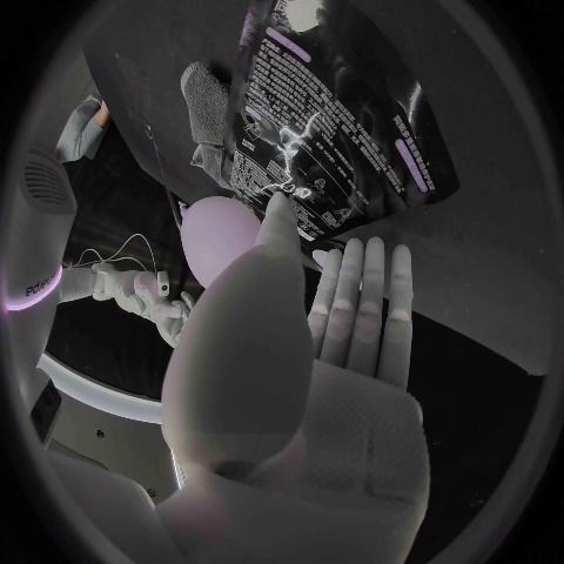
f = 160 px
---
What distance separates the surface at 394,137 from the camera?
2.4 inches
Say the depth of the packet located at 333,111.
2.6 inches
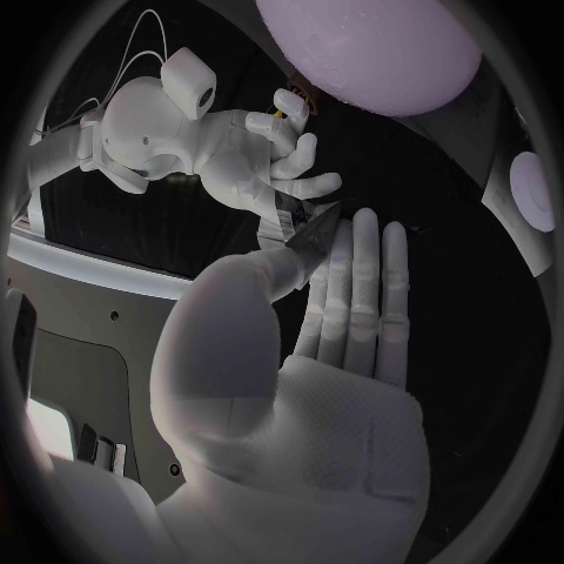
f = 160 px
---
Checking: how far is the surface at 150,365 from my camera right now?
36.3 inches
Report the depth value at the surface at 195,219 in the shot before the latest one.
9.4 inches
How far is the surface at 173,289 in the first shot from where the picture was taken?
43.1 inches
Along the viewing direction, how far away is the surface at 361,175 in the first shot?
3.6 inches
